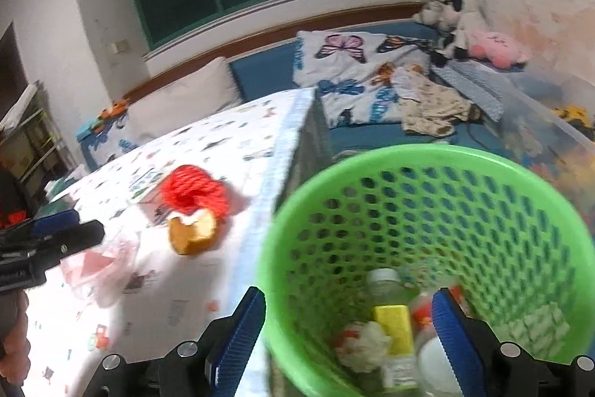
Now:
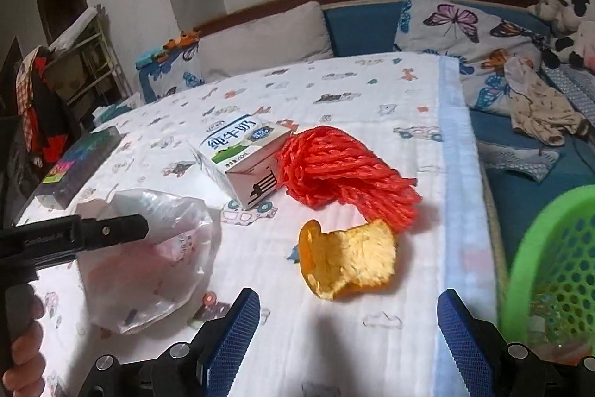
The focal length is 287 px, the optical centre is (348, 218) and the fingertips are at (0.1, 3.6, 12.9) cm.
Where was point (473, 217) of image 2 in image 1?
[271, 197]
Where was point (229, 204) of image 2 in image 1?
[146, 226]
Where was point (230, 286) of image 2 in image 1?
[144, 268]
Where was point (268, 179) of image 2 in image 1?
[164, 204]
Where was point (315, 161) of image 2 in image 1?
[178, 185]
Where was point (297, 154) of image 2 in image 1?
[169, 183]
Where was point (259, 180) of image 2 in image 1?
[159, 206]
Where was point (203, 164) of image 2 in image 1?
[131, 206]
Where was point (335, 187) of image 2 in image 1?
[194, 199]
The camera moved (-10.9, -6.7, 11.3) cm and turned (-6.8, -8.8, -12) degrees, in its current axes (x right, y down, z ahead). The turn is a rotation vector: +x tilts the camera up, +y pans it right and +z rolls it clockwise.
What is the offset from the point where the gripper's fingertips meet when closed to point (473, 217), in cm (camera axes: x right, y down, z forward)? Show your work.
Match in image 1: (271, 197)
Lens distortion: too large to triangulate
Estimated depth ≈ 17.8 cm
Right of the camera ≈ 8.4 cm
Down from the camera ≈ 0.0 cm
From the fingertips = (right, down, depth) - fingertips = (8.4, 0.0, 17.8) - (0.1, 3.6, 12.9) = (8.3, -3.6, 4.9) cm
If I closed now, would that point be between the fingertips? no
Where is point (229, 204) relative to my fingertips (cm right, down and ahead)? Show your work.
Match in image 1: (146, 226)
Lens distortion: too large to triangulate
Estimated depth ≈ 23.0 cm
Right of the camera ≈ -10.1 cm
Down from the camera ≈ -1.1 cm
From the fingertips = (right, down, depth) - fingertips = (-10.1, -1.1, 23.0) - (0.1, 3.6, 12.9) = (-10.2, -4.7, 10.1) cm
If I closed now, would that point be between the fingertips? no
